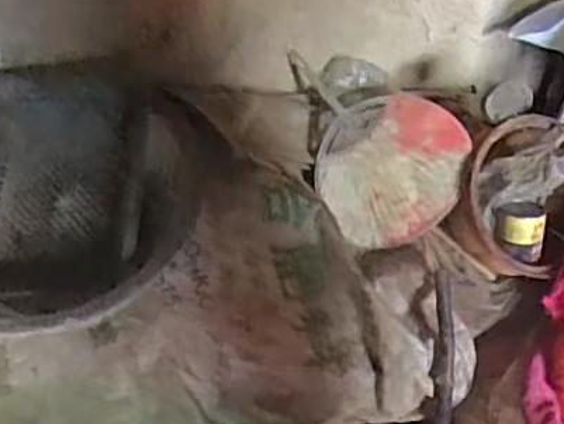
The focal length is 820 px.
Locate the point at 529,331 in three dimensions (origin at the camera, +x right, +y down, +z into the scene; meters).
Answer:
(0.368, 0.177, 1.181)

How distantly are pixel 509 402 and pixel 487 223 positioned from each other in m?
0.254

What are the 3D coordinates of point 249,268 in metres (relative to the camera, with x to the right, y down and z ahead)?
(-0.037, 0.070, 1.044)

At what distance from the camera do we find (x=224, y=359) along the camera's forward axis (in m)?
0.998

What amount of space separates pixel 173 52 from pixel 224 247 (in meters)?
0.272

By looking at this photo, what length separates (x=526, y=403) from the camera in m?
1.025

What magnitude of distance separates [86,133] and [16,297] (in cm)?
21.3

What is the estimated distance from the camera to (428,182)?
114.0 centimetres

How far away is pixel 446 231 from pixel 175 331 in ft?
1.354

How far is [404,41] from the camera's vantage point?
1264 millimetres

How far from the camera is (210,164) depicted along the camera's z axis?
1.040m

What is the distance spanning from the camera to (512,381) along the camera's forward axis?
1.104 metres

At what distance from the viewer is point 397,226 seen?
3.780 feet

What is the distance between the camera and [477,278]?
1180 millimetres

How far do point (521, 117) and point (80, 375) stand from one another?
673 millimetres

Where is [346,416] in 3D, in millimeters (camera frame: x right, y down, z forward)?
(90, 272, 1107)

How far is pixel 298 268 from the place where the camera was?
3.530ft
